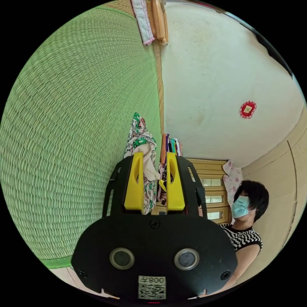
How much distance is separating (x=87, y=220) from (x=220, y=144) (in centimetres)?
237.4

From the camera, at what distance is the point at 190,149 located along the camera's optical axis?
87.18 inches

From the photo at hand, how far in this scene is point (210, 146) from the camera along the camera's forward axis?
190.0 centimetres

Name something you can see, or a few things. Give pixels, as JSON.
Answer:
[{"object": "patterned short sleeve", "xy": [141, 143]}]

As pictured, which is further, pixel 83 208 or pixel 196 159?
pixel 196 159

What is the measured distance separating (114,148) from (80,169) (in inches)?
4.21

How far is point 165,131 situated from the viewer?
173.4 cm

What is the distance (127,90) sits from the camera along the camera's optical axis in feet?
0.73

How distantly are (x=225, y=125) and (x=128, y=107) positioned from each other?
172.4cm

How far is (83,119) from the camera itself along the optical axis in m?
0.11

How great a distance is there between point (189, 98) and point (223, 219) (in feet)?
9.82

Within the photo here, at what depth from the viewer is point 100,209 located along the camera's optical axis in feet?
0.49

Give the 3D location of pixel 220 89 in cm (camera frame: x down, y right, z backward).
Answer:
(-81.4, 82.1, -76.0)

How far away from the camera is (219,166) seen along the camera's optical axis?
2308 millimetres

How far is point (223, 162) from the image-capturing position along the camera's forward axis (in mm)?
2327

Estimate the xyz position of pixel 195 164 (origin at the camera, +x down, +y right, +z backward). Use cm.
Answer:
(25.4, 118.6, -245.5)

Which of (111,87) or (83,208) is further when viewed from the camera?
(111,87)

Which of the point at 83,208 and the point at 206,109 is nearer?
the point at 83,208
